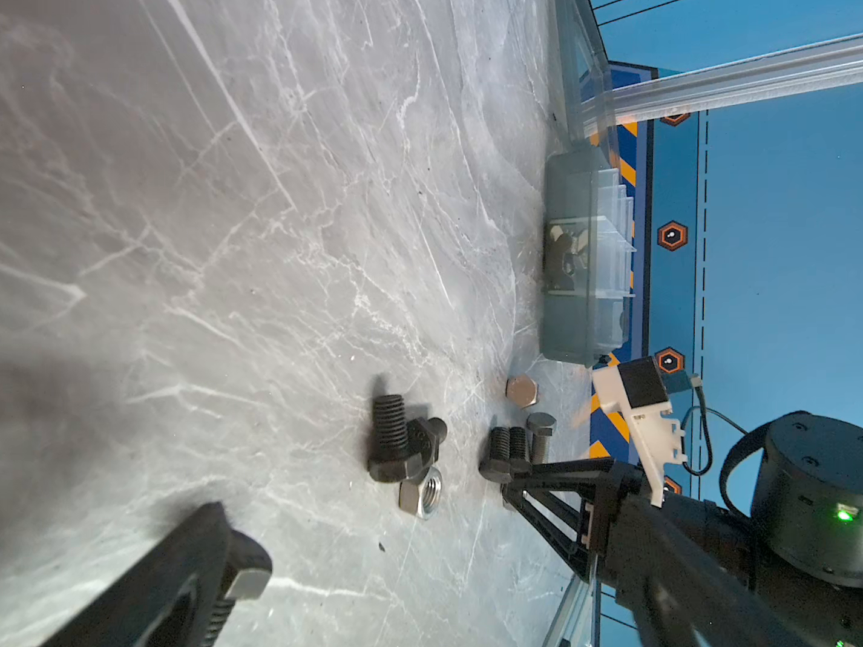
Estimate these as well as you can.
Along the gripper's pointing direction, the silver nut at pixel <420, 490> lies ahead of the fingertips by 3 inches.
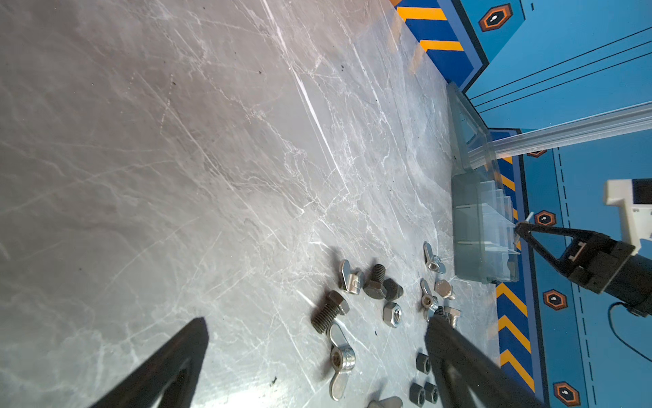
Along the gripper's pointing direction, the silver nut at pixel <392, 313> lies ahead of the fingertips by 5 inches.
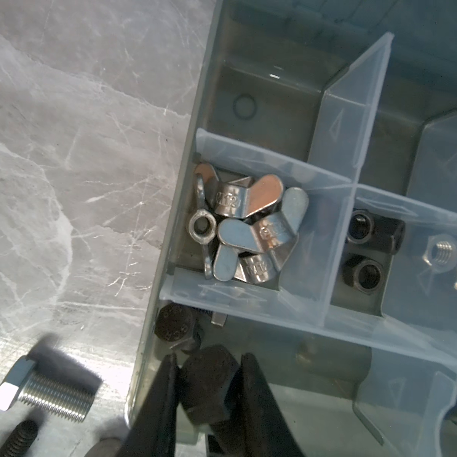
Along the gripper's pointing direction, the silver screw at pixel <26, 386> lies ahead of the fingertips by 1 inch.
